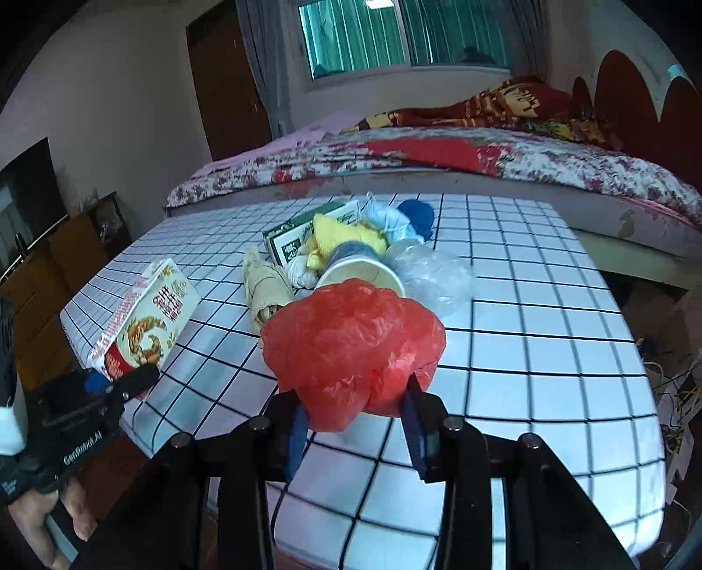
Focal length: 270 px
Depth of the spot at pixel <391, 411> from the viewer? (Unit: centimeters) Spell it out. eleven centimetres
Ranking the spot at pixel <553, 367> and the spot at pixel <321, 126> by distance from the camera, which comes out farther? the spot at pixel <321, 126>
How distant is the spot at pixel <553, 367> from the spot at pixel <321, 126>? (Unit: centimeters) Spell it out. one hundred seventy-one centimetres
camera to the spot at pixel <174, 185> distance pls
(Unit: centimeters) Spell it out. two hundred one centimetres
